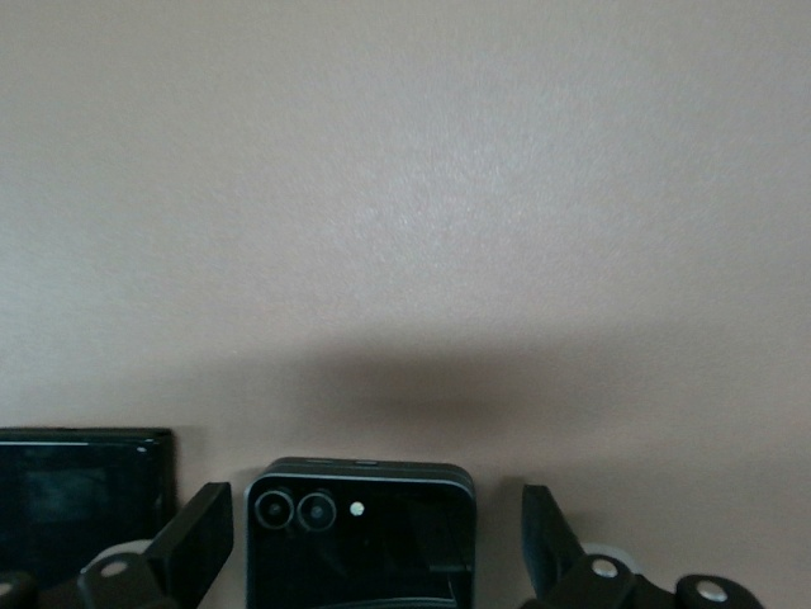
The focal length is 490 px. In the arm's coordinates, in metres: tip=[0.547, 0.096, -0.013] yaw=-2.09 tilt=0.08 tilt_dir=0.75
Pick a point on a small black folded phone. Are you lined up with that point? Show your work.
Small black folded phone: pixel (361, 533)
Spot straight below the gripper: (378, 495)
Offset right in the picture ≈ -0.003 m
Offset up in the picture ≈ -0.004 m
Picture right, in the arm's axes = (cos(yaw), sin(yaw)) = (cos(-2.09), sin(-2.09)) = (-0.496, -0.868)
Picture up, in the arm's axes = (-sin(yaw), cos(yaw)) = (0.868, -0.496)
Move = offset right × picture right + offset up × picture up = -0.003 × (-0.496, -0.868) + (-0.004) × (0.868, -0.496) = (-0.002, 0.005) m
New position = tip + move = (0.547, 0.096) + (-0.002, 0.005) = (0.545, 0.101) m
Length of the move = √((-0.002)² + 0.005²) = 0.005 m
Lined up (within 0.02 m)? 0.005 < 0.02, so yes
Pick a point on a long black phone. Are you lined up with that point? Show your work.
Long black phone: pixel (83, 500)
Spot straight below the gripper: (378, 495)
Offset right in the picture ≈ -0.095 m
Offset up in the picture ≈ 0.003 m
Picture right, in the arm's axes = (cos(yaw), sin(yaw)) = (cos(-2.09), sin(-2.09)) = (-0.496, -0.868)
Picture up, in the arm's axes = (-sin(yaw), cos(yaw)) = (0.868, -0.496)
Move = offset right × picture right + offset up × picture up = -0.095 × (-0.496, -0.868) + 0.003 × (0.868, -0.496) = (0.050, 0.081) m
New position = tip + move = (0.547, 0.096) + (0.050, 0.081) = (0.597, 0.177) m
Length of the move = √(0.050² + 0.081²) = 0.095 m
Lined up (within 0.02 m)? 0.095 ≥ 0.02, so no
